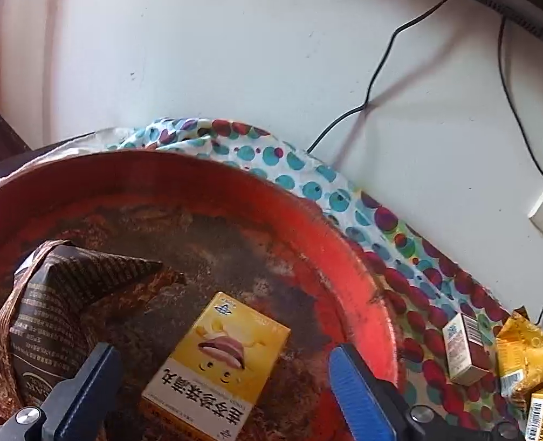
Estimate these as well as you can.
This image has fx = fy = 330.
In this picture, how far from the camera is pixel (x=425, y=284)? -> about 34.0 centimetres
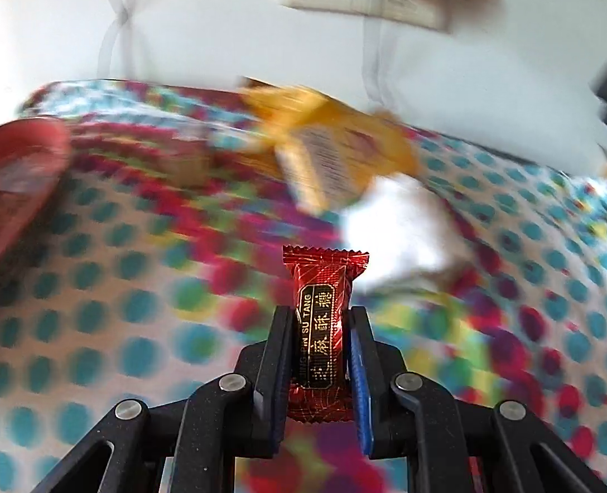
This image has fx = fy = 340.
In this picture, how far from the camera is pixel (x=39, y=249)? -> about 21.2 centimetres
